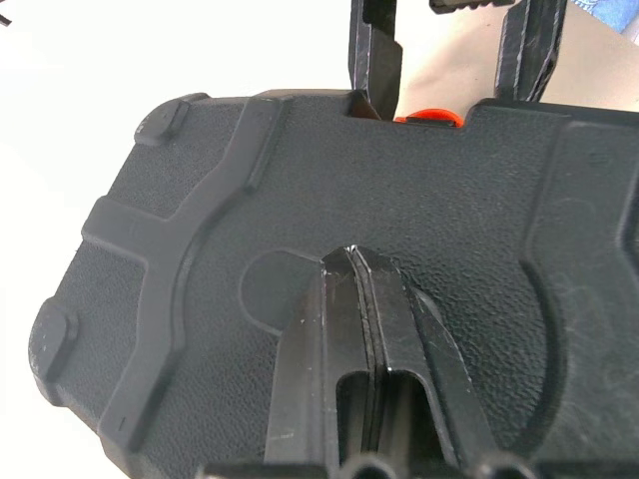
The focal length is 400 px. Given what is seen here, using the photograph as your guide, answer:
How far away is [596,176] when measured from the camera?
0.299 ft

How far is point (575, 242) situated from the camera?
0.289 feet

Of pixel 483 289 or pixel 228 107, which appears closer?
pixel 483 289

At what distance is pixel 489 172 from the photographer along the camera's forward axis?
102mm

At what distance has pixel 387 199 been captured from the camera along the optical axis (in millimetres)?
111

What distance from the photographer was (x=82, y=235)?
0.523 feet

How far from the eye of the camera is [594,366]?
0.08 metres

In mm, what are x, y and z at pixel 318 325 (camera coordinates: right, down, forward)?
(0, 14, 68)

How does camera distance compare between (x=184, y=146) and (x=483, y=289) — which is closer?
(x=483, y=289)

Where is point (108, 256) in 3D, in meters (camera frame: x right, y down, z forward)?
(-0.080, 0.005, 0.150)

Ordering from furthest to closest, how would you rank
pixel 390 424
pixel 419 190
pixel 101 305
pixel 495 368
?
pixel 101 305, pixel 419 190, pixel 495 368, pixel 390 424

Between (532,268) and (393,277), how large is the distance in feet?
0.11

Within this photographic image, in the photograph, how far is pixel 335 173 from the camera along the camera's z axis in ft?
0.40

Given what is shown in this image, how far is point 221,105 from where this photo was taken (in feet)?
0.51

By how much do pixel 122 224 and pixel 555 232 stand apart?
0.14 m

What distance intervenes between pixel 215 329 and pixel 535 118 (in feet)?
0.35

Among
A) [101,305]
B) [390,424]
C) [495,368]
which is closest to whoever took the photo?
[390,424]

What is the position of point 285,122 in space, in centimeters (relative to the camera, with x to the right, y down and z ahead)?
(-1.2, -4.2, 13.6)

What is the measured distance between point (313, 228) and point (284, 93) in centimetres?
5.6

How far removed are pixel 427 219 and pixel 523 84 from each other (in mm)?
60

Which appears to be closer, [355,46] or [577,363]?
[577,363]

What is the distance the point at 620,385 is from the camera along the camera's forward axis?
76 millimetres

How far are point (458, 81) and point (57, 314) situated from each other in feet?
0.65
